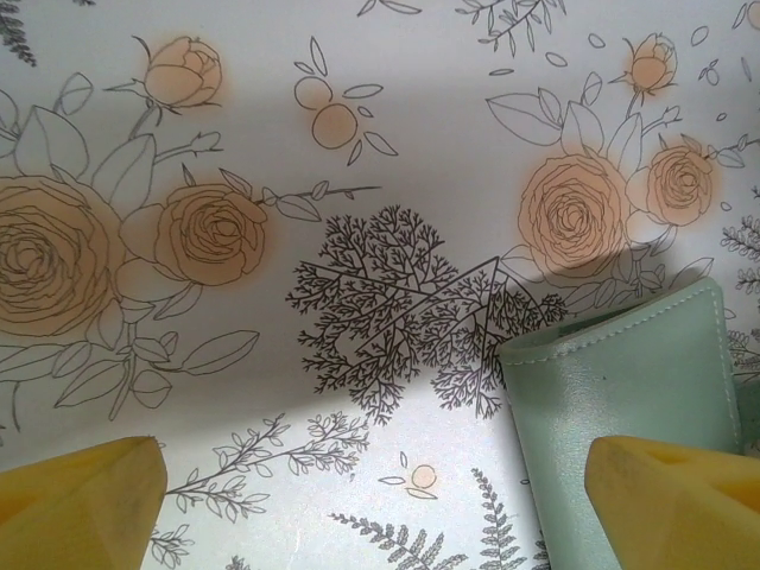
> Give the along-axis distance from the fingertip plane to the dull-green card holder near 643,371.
0.036 m ahead.
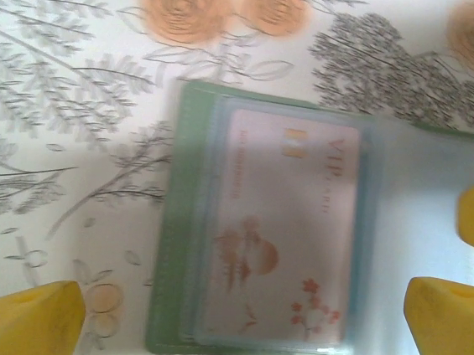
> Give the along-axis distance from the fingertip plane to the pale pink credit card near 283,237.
0.041 m ahead.
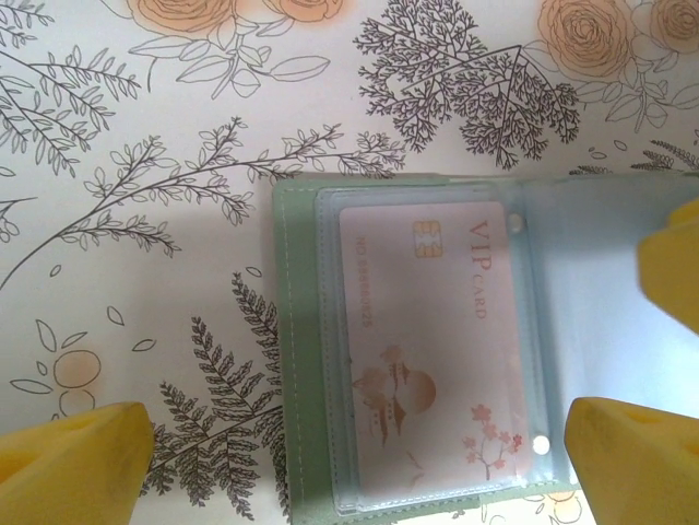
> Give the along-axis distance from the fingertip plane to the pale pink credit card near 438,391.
0.029 m ahead.
